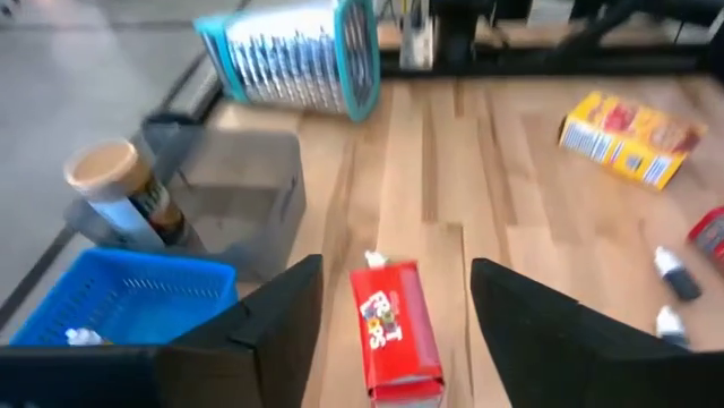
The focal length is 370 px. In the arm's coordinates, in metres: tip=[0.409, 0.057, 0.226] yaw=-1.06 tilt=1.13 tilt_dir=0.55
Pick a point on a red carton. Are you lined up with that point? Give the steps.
Red carton: at (403, 368)
Going straight down, the gripper lands at: (403, 382)
Error right in the picture ≈ 0.000 m
Error up in the picture ≈ 0.007 m
Picture right, in the arm's axes = (cos(yaw), sin(yaw)) = (cos(-1.06), sin(-1.06)) = (0.489, -0.872)
Picture up, in the arm's axes = (-sin(yaw), cos(yaw)) = (0.872, 0.489)
Move = error right × picture right + error up × picture up = 0.000 × (0.489, -0.872) + 0.007 × (0.872, 0.489) = (0.006, 0.003) m
Goal = tip + move = (0.409, 0.057) + (0.006, 0.003) = (0.415, 0.060) m
Distance to move = √(0.006² + 0.003²) = 0.007 m
Lined up (within 0.02 m)? 0.007 < 0.02, so yes
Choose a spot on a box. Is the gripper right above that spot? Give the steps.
Box: at (631, 137)
Going straight down, the gripper lands at: (403, 382)
Error right in the picture ≈ 0.263 m
Error up in the picture ≈ 0.267 m
Picture right, in the arm's axes = (cos(yaw), sin(yaw)) = (cos(-1.06), sin(-1.06)) = (0.489, -0.872)
Picture up, in the arm's axes = (-sin(yaw), cos(yaw)) = (0.872, 0.489)
Move = error right × picture right + error up × picture up = 0.263 × (0.489, -0.872) + 0.267 × (0.872, 0.489) = (0.361, -0.099) m
Goal = tip + move = (0.409, 0.057) + (0.361, -0.099) = (0.770, -0.042) m
Distance to move = √(0.361² + (-0.099)²) = 0.374 m
Lined up (within 0.02 m)? 0.374 ≥ 0.02, so no
